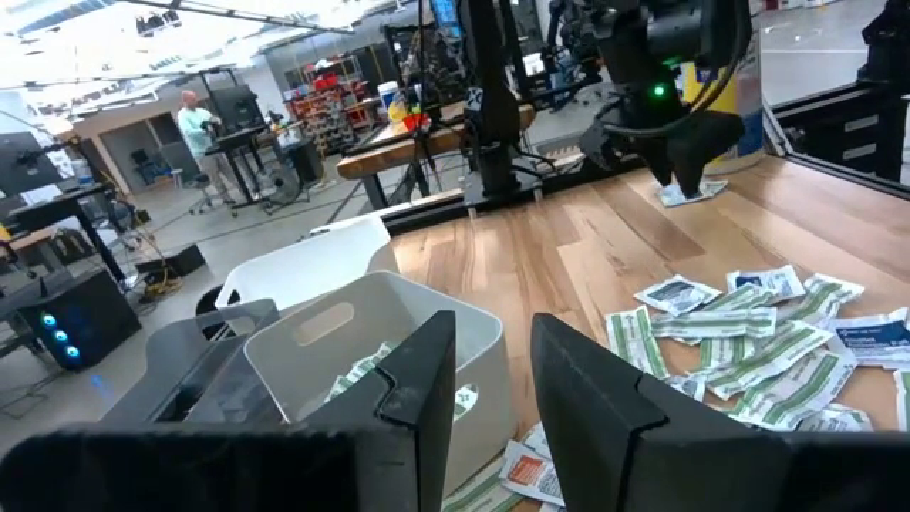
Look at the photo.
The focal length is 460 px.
### Quick one, camera's view: which side of the green-and-white strip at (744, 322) is closer to the gripper, right or left?
1: right 2: left
2: left

### Before grasping, the arm should get the green-and-white strip into the image centre. Should the camera yaw right or left?
1: left 2: right
2: right

